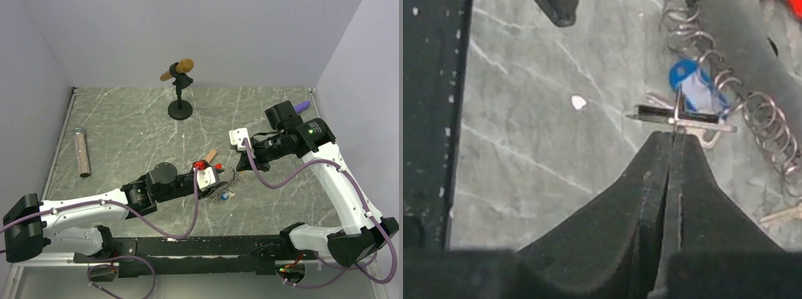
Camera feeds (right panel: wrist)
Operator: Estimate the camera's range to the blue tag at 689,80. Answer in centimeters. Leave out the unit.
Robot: 39.5
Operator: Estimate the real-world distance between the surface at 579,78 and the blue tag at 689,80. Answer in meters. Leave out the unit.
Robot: 0.071
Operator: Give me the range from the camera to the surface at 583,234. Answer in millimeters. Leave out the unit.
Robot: 89
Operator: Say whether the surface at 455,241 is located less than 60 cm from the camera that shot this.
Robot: yes
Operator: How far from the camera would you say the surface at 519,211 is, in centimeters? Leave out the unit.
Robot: 41.7
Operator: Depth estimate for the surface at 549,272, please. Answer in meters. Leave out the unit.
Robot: 0.074
